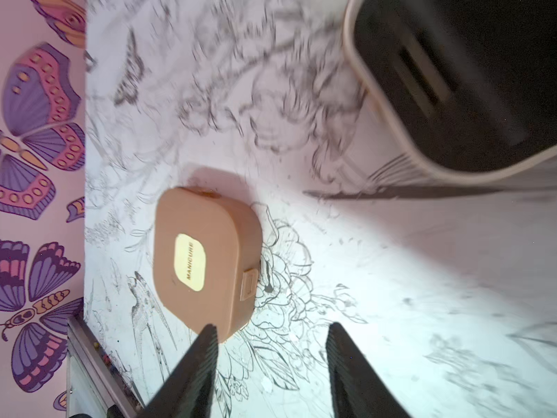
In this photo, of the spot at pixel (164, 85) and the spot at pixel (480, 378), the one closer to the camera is the spot at pixel (480, 378).
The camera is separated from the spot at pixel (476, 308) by 12 cm.
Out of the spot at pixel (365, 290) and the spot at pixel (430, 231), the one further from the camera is the spot at pixel (365, 290).
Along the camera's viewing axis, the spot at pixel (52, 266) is 43 cm out.
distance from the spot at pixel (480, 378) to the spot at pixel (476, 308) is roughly 3 cm
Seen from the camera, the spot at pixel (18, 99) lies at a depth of 34 cm.
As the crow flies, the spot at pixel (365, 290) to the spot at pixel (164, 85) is 26 cm.
